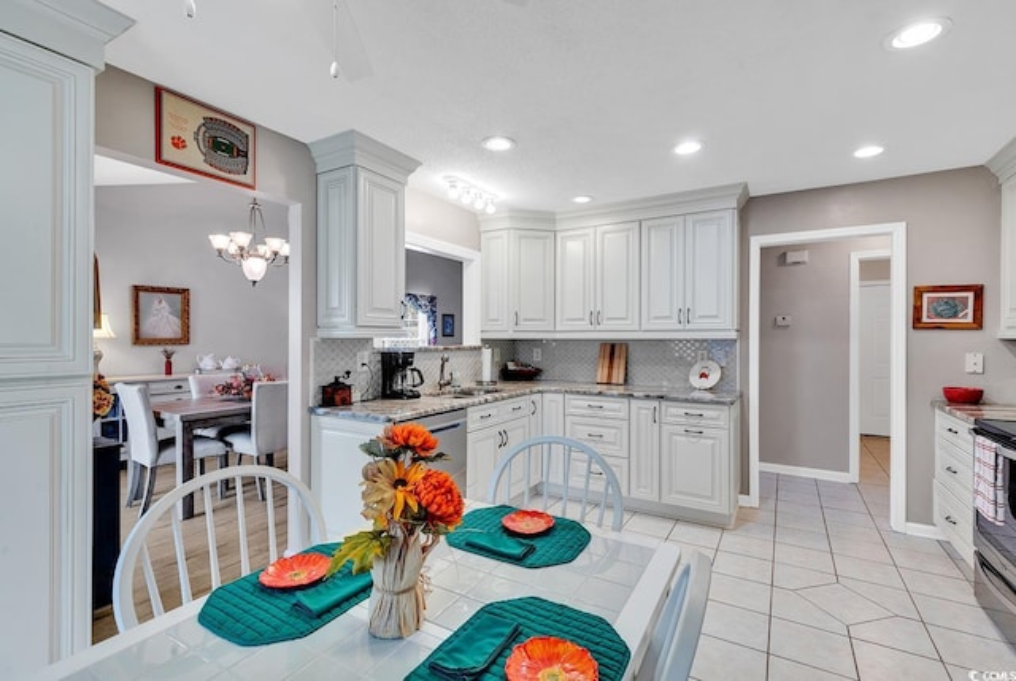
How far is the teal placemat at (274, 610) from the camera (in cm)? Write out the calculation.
Edges: (197, 615), (368, 594)
Real size ≈ 36.6 cm
Apparent size = sqrt((368 - 197)^2 + (615 - 594)^2) = 172 px
Focal length ≈ 480 px
Distance = focal length * real size / apparent size = 480 * 36.6 / 172 = 102.1 cm
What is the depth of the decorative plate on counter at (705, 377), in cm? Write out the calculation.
Edges: (688, 374), (721, 374)
Real size ≈ 27.2 cm
Apparent size = 721 - 688 = 33 px
Distance = focal length * real size / apparent size = 480 * 27.2 / 33 = 395.6 cm
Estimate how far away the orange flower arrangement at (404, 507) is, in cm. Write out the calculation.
Edges: (423, 426), (329, 574)
Real size ≈ 33.4 cm
Apparent size = sqrt((423 - 329)^2 + (574 - 426)^2) = 175 px
Distance = focal length * real size / apparent size = 480 * 33.4 / 175 = 91.6 cm
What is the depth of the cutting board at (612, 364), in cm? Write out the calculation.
Edges: (612, 342), (612, 385)
Real size ≈ 38.4 cm
Apparent size = 385 - 342 = 43 px
Distance = focal length * real size / apparent size = 480 * 38.4 / 43 = 428.7 cm
